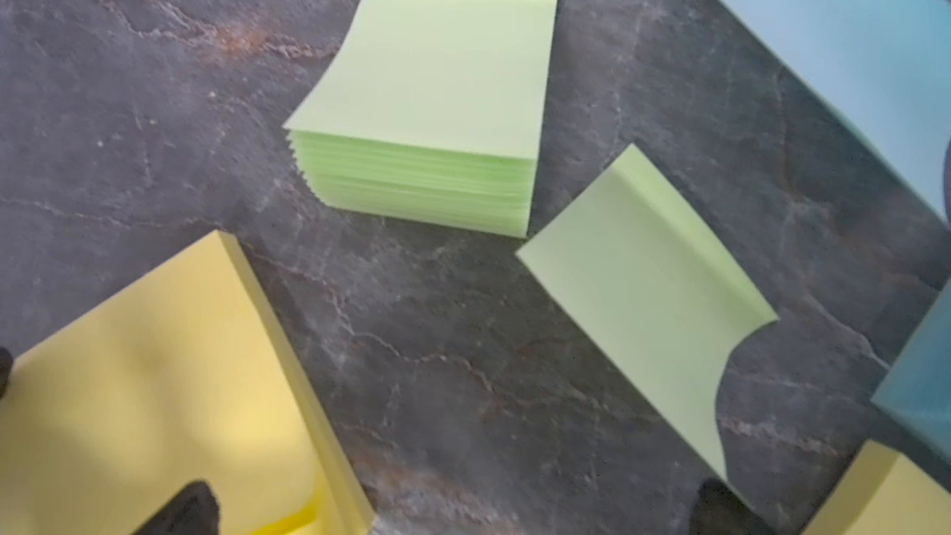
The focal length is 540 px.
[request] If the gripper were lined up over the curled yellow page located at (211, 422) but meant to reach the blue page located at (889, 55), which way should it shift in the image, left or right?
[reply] right
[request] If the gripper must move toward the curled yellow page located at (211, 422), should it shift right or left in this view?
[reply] left
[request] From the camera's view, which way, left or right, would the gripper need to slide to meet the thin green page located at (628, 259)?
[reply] right
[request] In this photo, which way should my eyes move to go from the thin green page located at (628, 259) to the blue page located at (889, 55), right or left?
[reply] right
